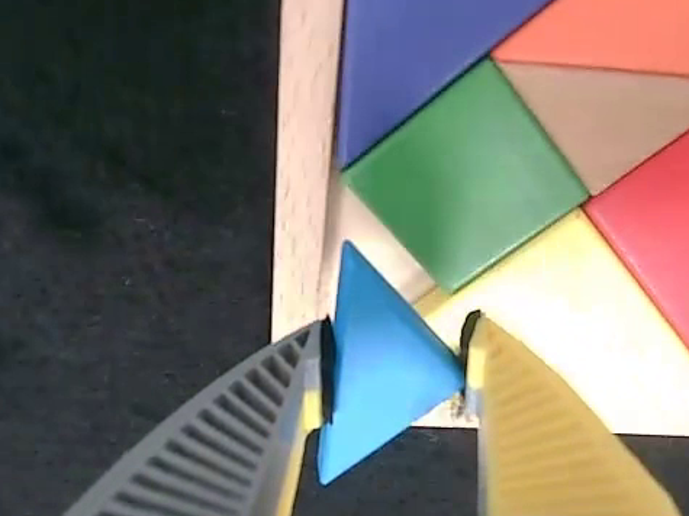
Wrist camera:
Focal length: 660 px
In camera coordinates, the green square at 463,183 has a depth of 128 millimetres.
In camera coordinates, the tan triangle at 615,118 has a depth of 124 millimetres.
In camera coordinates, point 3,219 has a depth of 138 millimetres.
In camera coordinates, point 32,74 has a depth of 124 millimetres.
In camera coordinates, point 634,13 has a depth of 114 millimetres.
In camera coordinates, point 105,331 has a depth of 152 millimetres.
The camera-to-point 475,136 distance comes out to 124 millimetres.
